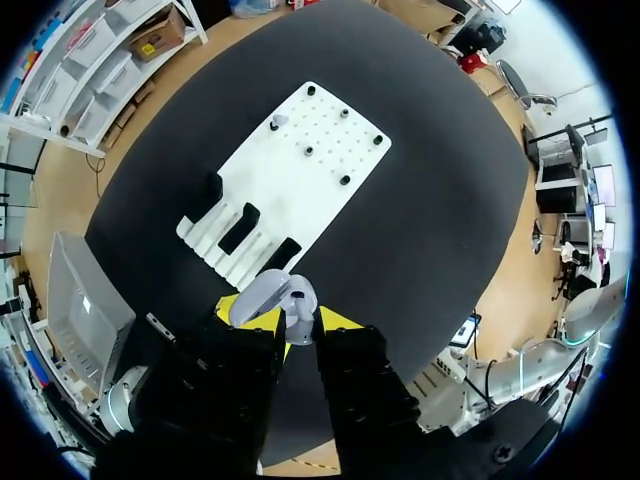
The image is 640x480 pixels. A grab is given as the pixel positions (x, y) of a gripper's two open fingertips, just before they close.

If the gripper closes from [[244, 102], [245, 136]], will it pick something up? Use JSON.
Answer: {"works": false, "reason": "misses"}

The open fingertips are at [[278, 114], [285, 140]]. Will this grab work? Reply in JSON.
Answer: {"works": true}

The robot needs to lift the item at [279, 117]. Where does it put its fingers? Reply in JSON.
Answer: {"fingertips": [[280, 110], [281, 145]]}

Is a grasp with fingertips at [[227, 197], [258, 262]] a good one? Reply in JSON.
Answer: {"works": false, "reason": "blocked"}

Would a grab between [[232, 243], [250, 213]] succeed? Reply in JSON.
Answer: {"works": false, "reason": "too_narrow"}

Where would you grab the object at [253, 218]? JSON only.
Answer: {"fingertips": [[218, 251], [267, 205]]}

